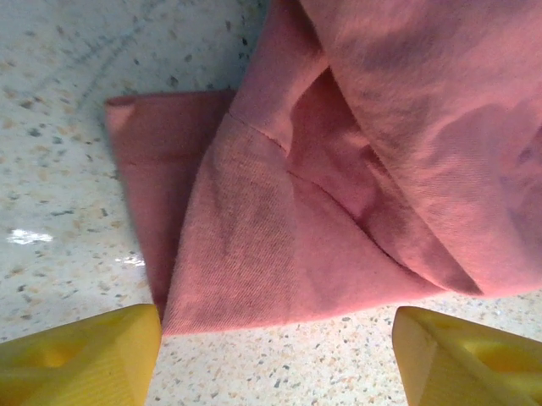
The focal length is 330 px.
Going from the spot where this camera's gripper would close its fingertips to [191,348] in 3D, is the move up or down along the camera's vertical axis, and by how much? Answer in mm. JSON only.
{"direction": "down", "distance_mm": 29}

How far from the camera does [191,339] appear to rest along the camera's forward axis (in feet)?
0.461

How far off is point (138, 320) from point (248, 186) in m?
0.050

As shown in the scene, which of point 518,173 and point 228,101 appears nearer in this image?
point 228,101

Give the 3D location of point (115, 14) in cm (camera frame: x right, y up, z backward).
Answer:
(-4.6, 5.6, -9.7)

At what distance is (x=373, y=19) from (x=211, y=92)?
0.056 meters

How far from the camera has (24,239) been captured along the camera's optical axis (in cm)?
10.8

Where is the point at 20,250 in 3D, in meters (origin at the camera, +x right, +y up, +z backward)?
(-0.083, -0.016, -0.108)

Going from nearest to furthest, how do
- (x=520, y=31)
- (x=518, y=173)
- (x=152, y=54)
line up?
(x=520, y=31) → (x=152, y=54) → (x=518, y=173)

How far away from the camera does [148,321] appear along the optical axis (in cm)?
8.7

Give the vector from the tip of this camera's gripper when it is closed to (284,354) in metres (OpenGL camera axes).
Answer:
(0.005, -0.040, -0.067)

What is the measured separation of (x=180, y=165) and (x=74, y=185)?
0.035m

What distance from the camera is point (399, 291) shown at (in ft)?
0.490

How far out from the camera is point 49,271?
113 millimetres

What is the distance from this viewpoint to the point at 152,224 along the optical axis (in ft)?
0.388

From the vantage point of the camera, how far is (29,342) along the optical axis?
2.71 inches

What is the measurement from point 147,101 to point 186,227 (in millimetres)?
43

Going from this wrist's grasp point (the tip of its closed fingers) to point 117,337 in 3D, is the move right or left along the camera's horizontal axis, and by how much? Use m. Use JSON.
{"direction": "left", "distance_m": 0.035}

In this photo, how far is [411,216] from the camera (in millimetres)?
130

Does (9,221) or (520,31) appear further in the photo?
(9,221)

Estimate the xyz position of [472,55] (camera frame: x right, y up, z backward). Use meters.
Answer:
(0.052, 0.038, -0.084)

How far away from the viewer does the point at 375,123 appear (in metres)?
0.099

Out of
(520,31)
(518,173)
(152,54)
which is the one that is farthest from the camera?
(518,173)

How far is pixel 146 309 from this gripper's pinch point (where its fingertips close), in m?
0.035

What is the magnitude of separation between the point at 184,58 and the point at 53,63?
0.038m

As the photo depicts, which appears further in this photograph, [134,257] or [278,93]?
[134,257]

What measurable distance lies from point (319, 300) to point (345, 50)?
0.303ft
